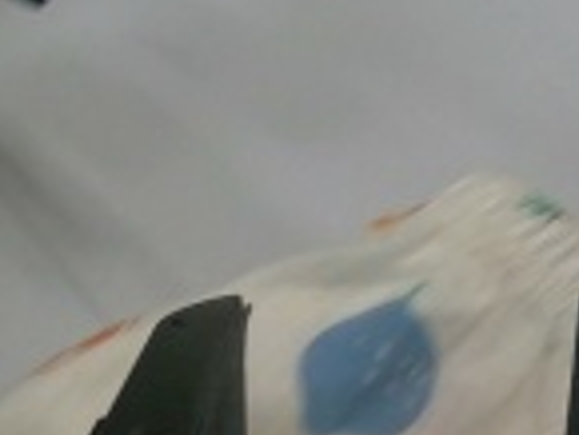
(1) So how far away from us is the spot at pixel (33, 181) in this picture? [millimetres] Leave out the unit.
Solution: 267
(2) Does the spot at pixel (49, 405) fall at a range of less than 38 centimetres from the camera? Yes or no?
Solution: yes
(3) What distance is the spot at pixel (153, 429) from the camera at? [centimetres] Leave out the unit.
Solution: 7.2
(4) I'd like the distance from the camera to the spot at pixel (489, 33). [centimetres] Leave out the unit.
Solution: 26.6
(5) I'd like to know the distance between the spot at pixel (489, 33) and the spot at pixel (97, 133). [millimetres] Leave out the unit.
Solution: 123
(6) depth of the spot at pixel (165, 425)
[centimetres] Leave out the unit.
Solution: 7.3
